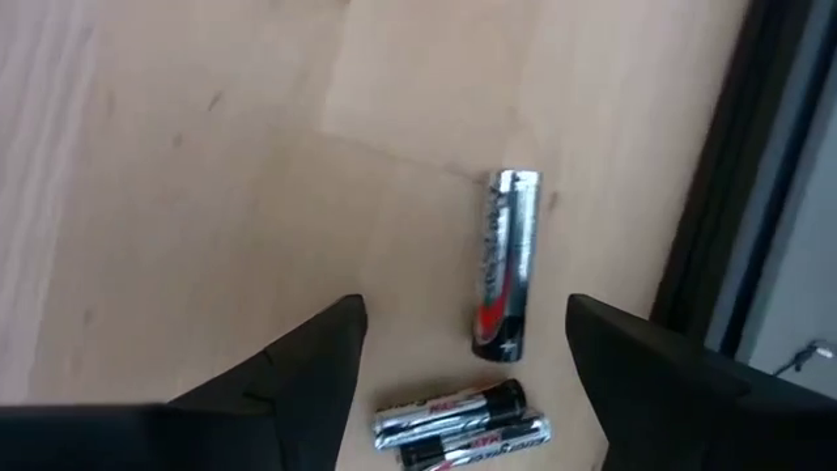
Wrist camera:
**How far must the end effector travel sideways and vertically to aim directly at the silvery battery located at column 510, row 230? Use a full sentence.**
Aligning the claw with the silvery battery located at column 510, row 230 in the gripper's frame takes 0.01 m to the right and 0.02 m up.

